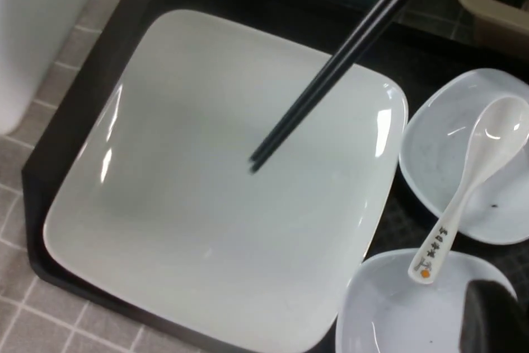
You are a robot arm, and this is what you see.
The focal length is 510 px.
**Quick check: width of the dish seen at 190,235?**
0.244 meters

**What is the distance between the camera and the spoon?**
0.403 meters

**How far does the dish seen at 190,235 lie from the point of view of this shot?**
0.399 meters

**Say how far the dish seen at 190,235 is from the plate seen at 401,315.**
0.175 meters

